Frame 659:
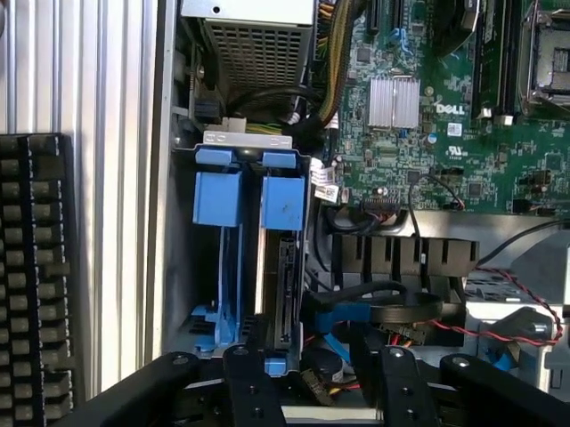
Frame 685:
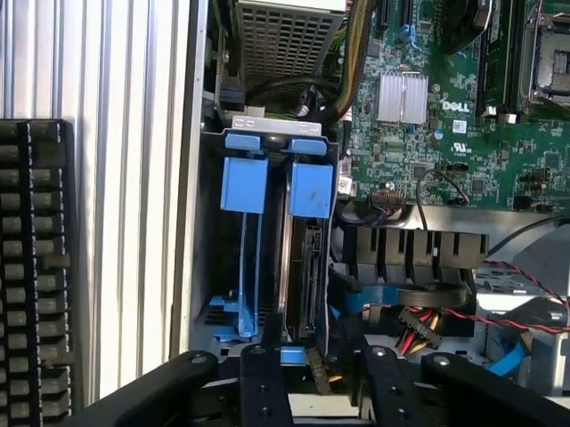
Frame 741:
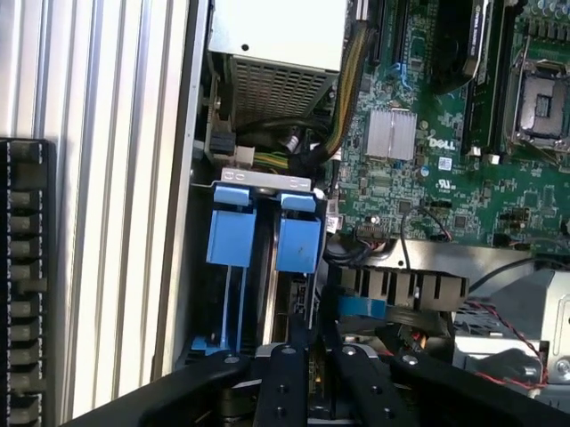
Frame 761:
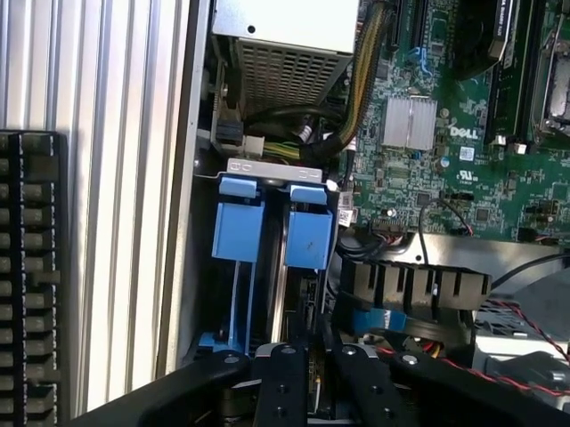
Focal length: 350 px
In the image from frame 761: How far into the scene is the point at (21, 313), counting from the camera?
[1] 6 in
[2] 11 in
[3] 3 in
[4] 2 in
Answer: [2]
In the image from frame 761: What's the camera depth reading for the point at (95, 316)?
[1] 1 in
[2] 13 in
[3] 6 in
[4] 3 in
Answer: [2]
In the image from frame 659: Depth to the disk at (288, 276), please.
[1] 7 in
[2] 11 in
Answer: [1]
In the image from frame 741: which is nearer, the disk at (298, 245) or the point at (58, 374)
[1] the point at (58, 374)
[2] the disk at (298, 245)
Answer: [2]
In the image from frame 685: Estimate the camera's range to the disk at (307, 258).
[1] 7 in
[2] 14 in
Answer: [1]
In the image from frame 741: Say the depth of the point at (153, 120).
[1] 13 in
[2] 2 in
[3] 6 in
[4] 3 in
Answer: [1]
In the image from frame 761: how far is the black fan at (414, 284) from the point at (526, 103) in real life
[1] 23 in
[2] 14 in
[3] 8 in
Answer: [3]
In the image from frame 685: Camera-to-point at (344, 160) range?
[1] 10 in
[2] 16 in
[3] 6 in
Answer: [1]
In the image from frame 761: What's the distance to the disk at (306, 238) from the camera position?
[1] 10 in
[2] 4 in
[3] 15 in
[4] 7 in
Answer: [4]
